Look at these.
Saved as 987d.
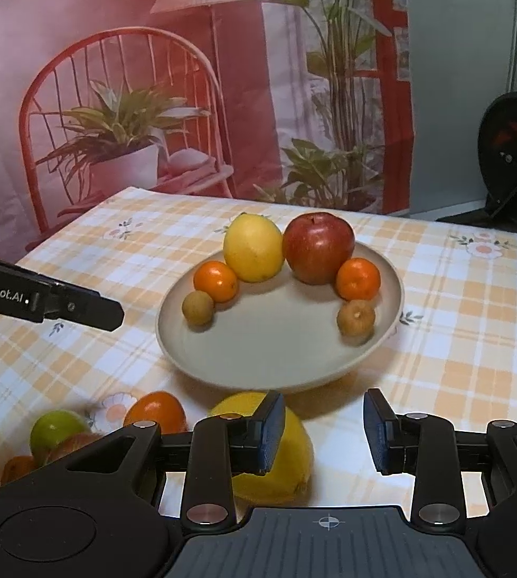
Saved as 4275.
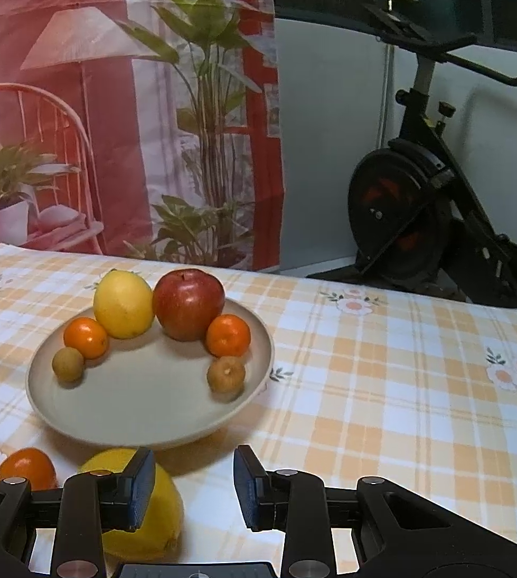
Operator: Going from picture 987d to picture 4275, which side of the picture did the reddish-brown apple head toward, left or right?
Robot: left
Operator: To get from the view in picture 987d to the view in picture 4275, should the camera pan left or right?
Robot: right
